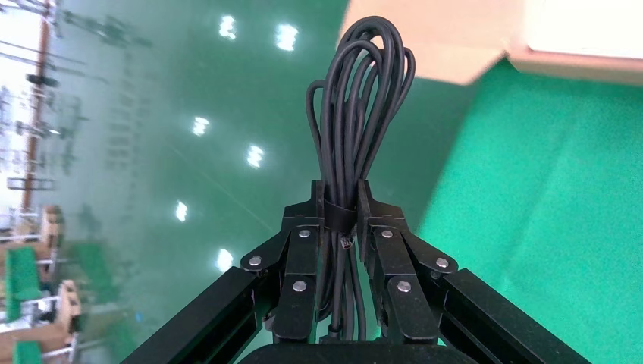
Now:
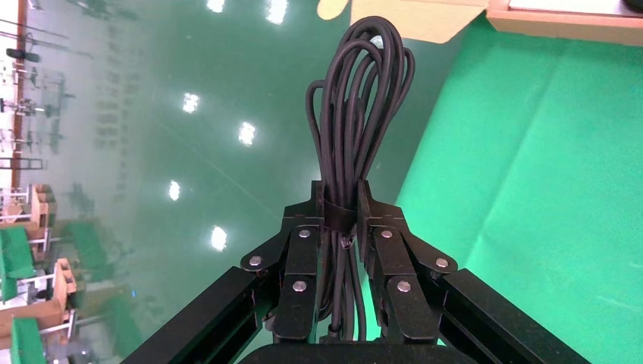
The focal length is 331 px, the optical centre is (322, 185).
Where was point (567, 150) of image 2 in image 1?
[594, 188]
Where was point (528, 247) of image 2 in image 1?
[554, 289]
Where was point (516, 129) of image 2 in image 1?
[538, 164]
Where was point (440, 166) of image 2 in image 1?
[457, 200]
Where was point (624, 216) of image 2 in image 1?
out of view
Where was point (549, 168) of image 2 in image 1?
[575, 206]
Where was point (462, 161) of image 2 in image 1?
[481, 196]
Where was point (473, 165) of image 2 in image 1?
[493, 200]
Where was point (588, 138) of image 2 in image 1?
[617, 176]
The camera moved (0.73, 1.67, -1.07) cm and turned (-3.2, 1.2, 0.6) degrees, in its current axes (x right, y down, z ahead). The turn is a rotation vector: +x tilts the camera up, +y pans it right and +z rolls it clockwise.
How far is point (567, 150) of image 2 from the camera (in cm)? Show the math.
Same point in image 1: (594, 188)
Lens distortion: small
Corrected for the turn = (594, 188) rotated by (3.2, -1.2, -0.6) degrees = (583, 167)
Shift in y = 167 − 150 = 17 px
Pixels from centre = 167 − 185 = -18 px
Depth = (focal length × move down − pixels from centre × move ahead) / shift = (331 × 1.67 − (-18) × (-1.07)) / 17 = (552.77 − 19.26) / 17 = 533.51 / 17 = 31.4 cm
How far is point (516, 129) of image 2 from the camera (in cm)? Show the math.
Same point in image 1: (538, 164)
Lens distortion: small
Corrected for the turn = (538, 164) rotated by (3.2, -1.2, -0.6) degrees = (529, 144)
Shift in y = 144 − 129 = 15 px
Pixels from centre = 144 − 185 = -41 px
Depth = (focal length × move down − pixels from centre × move ahead) / shift = (331 × 1.67 − (-41) × (-1.07)) / 15 = (552.77 − 43.87) / 15 = 508.9 / 15 = 33.9 cm
